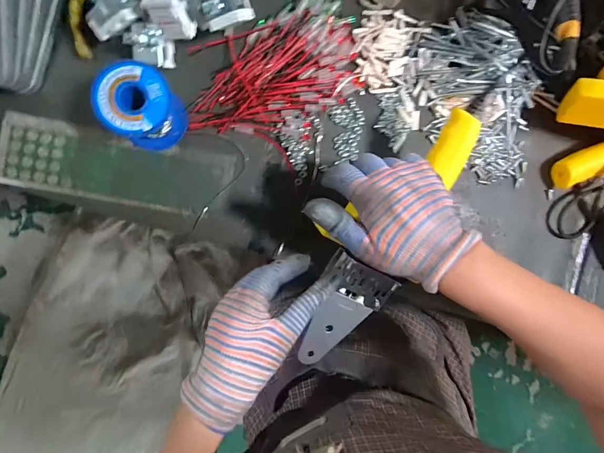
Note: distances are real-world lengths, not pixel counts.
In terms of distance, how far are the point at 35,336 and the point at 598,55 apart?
1.420 metres

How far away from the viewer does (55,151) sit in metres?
0.331

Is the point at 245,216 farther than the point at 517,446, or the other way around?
the point at 517,446

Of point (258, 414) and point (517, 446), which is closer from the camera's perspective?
point (258, 414)

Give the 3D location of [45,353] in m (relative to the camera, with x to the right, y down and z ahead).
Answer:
(-0.784, 0.388, 1.015)

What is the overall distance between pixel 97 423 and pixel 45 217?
66.6 cm

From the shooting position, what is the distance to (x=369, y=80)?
363 millimetres

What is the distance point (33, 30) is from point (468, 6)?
44.2cm

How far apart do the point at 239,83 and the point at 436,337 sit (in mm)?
465

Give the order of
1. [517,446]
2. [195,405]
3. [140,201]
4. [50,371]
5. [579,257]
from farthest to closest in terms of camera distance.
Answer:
1. [517,446]
2. [50,371]
3. [579,257]
4. [140,201]
5. [195,405]

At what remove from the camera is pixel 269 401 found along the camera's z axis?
16.81 inches

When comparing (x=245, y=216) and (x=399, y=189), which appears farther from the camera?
(x=245, y=216)

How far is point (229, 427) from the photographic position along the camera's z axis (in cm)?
25.6

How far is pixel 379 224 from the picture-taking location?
257 millimetres

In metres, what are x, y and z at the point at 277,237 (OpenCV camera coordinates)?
(-0.026, 0.011, 0.354)

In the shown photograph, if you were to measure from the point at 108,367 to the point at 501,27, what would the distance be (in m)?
1.268

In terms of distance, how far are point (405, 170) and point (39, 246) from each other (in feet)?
3.947

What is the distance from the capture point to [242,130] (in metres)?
0.349

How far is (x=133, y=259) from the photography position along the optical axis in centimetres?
105.8

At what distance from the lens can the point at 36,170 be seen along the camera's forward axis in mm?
331

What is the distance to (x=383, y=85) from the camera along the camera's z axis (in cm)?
36.6

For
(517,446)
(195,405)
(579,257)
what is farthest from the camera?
(517,446)

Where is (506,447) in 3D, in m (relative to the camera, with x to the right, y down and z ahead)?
(0.814, 0.877, 1.319)
